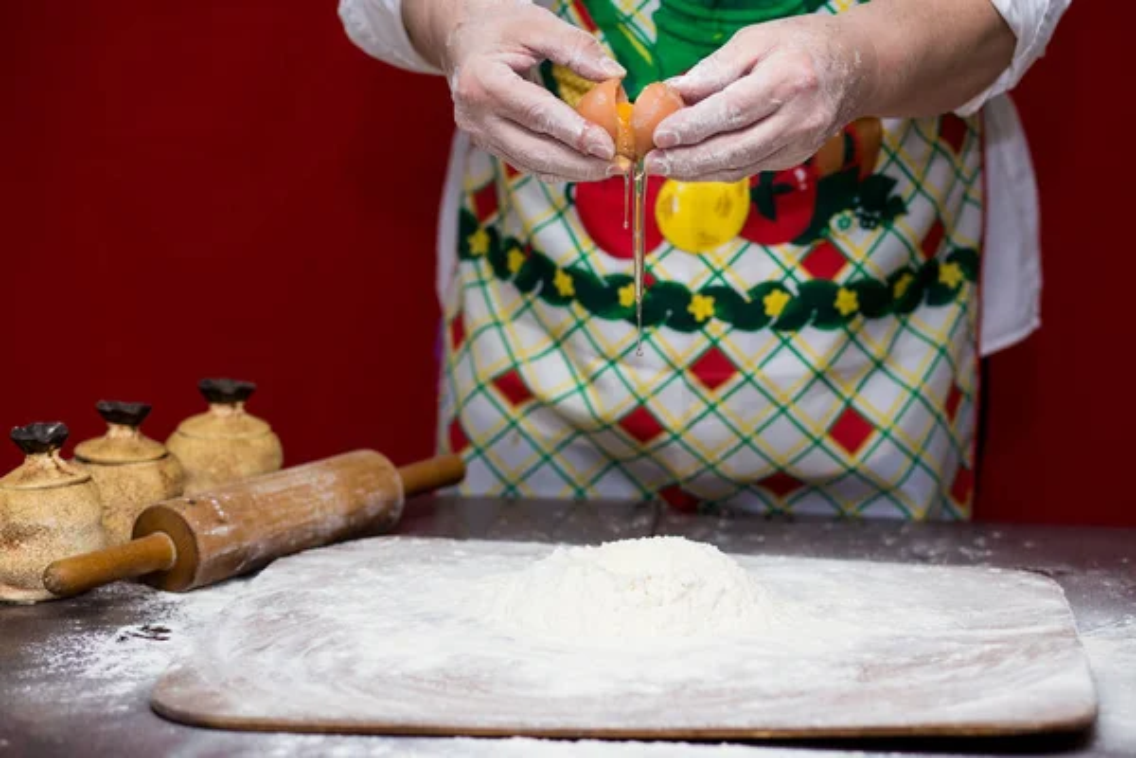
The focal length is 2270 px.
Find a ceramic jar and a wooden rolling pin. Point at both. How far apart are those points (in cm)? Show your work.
Ceramic jar: pixel (127, 469), depth ≈ 200.8 cm
Wooden rolling pin: pixel (256, 523), depth ≈ 199.0 cm
Gap across the image ≈ 12.6 cm
Depth gap = 200.8 - 199.0 = 1.8 cm
Total distance = √(gap across the image² + depth gap²) = √(12.6² + 1.8²) = 12.7 cm
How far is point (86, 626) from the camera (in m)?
1.847
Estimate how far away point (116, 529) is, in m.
2.004
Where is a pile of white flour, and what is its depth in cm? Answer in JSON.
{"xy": [629, 594], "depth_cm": 179.5}
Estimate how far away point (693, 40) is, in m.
2.233
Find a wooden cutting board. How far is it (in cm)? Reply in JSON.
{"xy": [690, 690], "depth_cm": 166.4}
